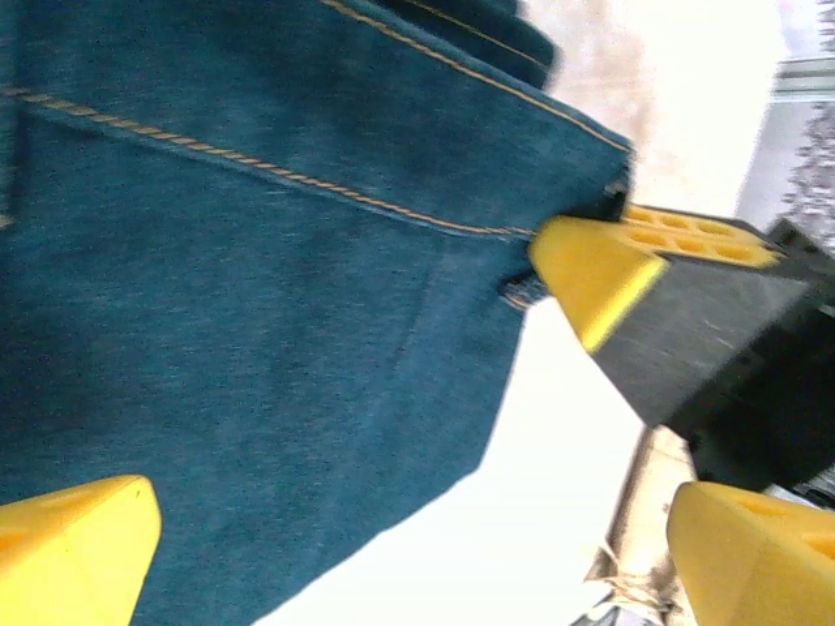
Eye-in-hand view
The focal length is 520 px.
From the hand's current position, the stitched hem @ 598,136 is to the right.
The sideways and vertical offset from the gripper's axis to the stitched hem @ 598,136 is 51 mm to the right and 55 mm up.
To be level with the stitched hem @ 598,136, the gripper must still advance 81 mm.
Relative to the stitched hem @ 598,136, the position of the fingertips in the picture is lower.
